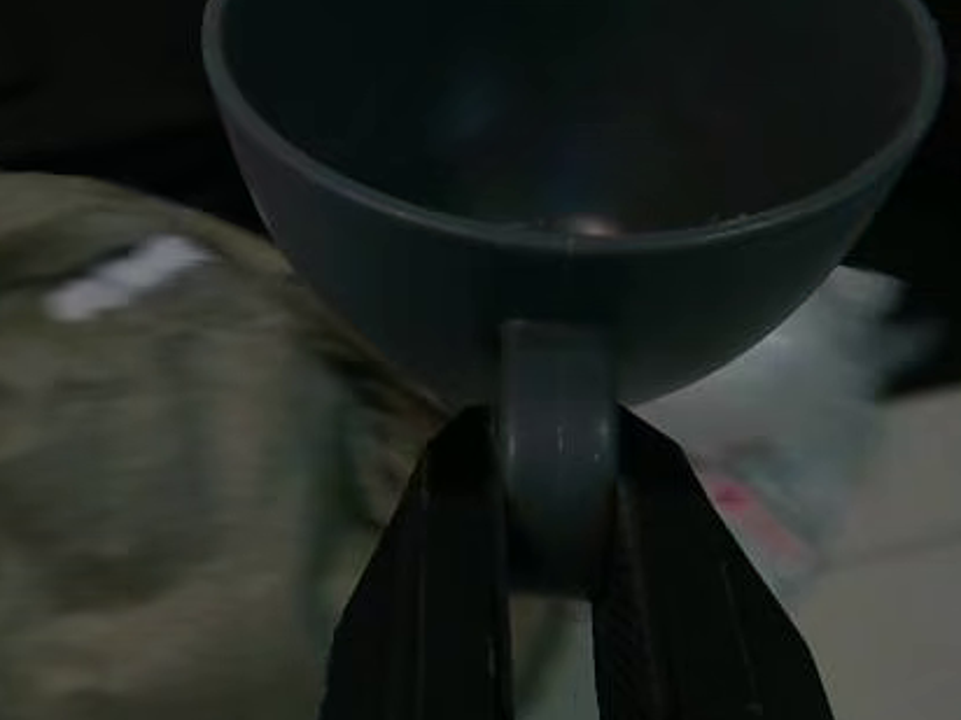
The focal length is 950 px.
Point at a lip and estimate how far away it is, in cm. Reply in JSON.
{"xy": [875, 166], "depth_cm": 10.6}
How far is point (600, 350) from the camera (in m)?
0.098
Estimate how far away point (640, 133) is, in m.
0.180
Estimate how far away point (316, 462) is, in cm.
57.6
